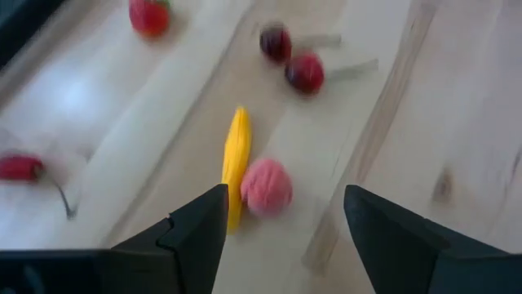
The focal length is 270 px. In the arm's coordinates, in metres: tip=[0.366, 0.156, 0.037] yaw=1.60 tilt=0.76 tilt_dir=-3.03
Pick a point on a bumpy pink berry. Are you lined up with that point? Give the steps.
Bumpy pink berry: at (267, 187)
Where the gripper would land, going straight down: (287, 205)
Gap right in the picture ≈ -0.009 m
Gap up in the picture ≈ 0.008 m
Picture right, in the arm's axes = (cos(yaw), sin(yaw)) = (cos(1.60), sin(1.60)) = (-0.029, 1.000)
Picture up, in the arm's axes = (-sin(yaw), cos(yaw)) = (-1.000, -0.029)
Move = gap right · picture right + gap up · picture up = -0.009 · (-0.029, 1.000) + 0.008 · (-1.000, -0.029) = (-0.008, -0.009) m
Target = tip + move = (0.366, 0.156) + (-0.008, -0.009) = (0.358, 0.147) m
Distance to move = √((-0.008)² + (-0.009)²) = 0.012 m
Lined up (within 0.02 m)? 0.012 < 0.02, so yes
